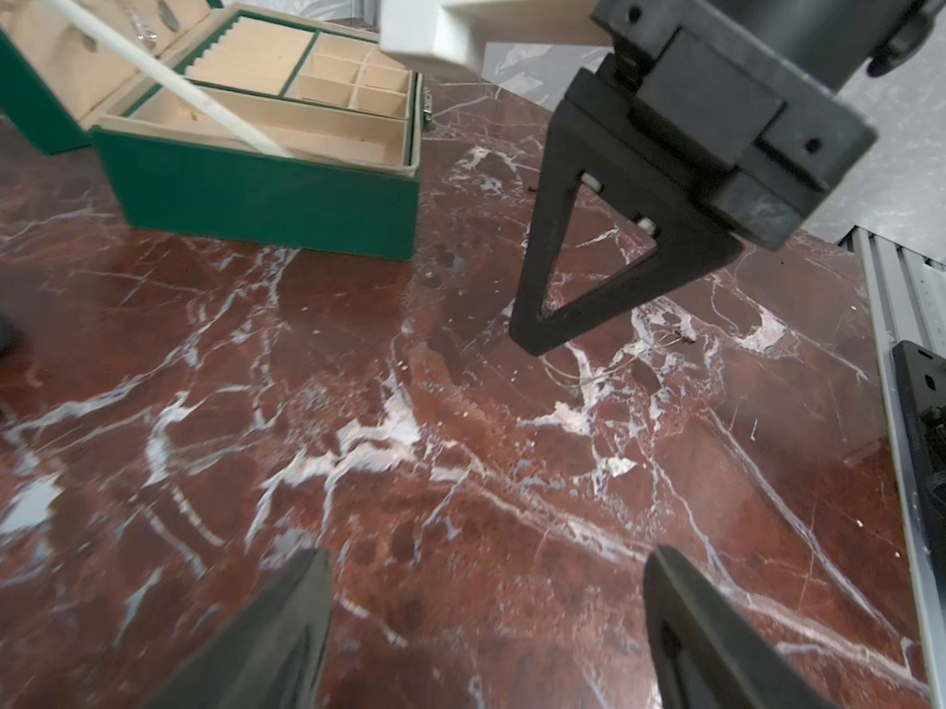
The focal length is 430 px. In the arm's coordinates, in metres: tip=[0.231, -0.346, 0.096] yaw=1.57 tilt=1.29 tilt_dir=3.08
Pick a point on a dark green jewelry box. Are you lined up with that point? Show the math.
Dark green jewelry box: pixel (304, 77)
Where the gripper would land, going straight down: (432, 664)
Gap right in the image ≈ -0.133 m
Gap up in the image ≈ 0.319 m
Image right, in the arm's axes = (cos(yaw), sin(yaw)) = (cos(1.57), sin(1.57)) = (0.001, 1.000)
Image up, in the arm's axes = (-sin(yaw), cos(yaw)) = (-1.000, 0.001)
Move = gap right * image right + gap up * image up = -0.133 * (0.001, 1.000) + 0.319 * (-1.000, 0.001) = (-0.319, -0.133) m
Target = tip + move = (0.231, -0.346) + (-0.319, -0.133) = (-0.088, -0.479) m
Distance to move = sqrt((-0.319)^2 + (-0.133)^2) = 0.346 m
Lined up (within 0.02 m)? 0.346 >= 0.02, so no
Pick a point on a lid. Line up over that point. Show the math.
Lid: pixel (47, 74)
Where the gripper would land, going straight down: (432, 664)
Gap right in the image ≈ -0.228 m
Gap up in the image ≈ 0.210 m
Image right, in the arm's axes = (cos(yaw), sin(yaw)) = (cos(1.57), sin(1.57)) = (0.001, 1.000)
Image up, in the arm's axes = (-sin(yaw), cos(yaw)) = (-1.000, 0.001)
Move = gap right * image right + gap up * image up = -0.228 * (0.001, 1.000) + 0.210 * (-1.000, 0.001) = (-0.210, -0.228) m
Target = tip + move = (0.231, -0.346) + (-0.210, -0.228) = (0.021, -0.574) m
Distance to move = sqrt((-0.210)^2 + (-0.228)^2) = 0.310 m
Already lined up (within 0.02 m)? 0.310 >= 0.02, so no
